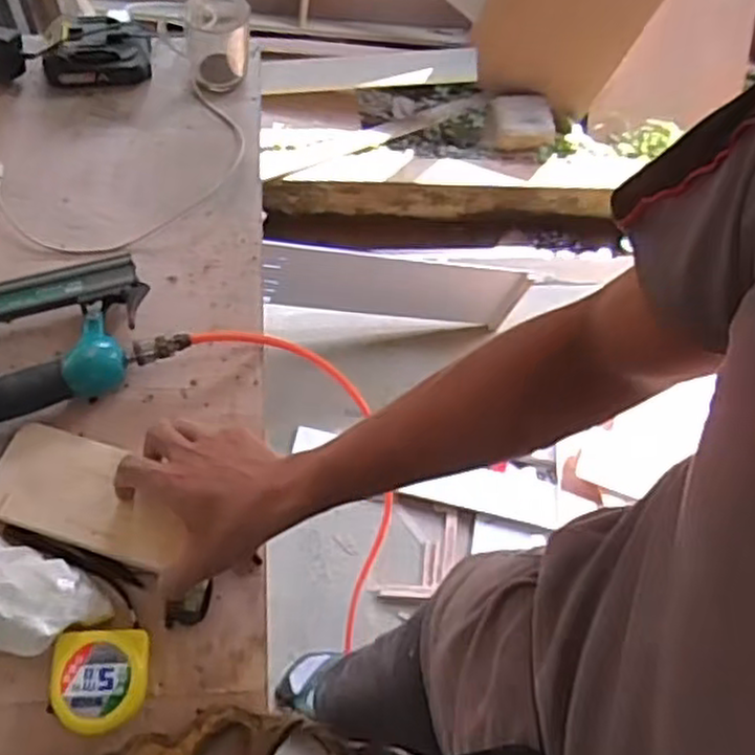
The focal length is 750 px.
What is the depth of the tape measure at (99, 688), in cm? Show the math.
Edges: (97, 628), (97, 736)
Actual size ≈ 7.8 cm
Size in pixels = 736 - 628 = 108 px
Distance = focal length × actual size / size in pixels = 750 × 7.8 / 108 = 54.2 cm
